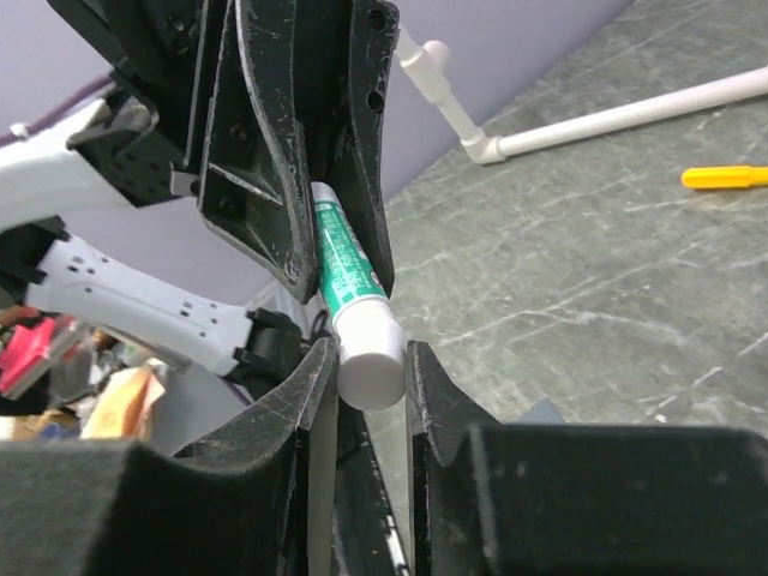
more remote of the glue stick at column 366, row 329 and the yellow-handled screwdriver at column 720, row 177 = the yellow-handled screwdriver
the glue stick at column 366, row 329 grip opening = 1.9 cm
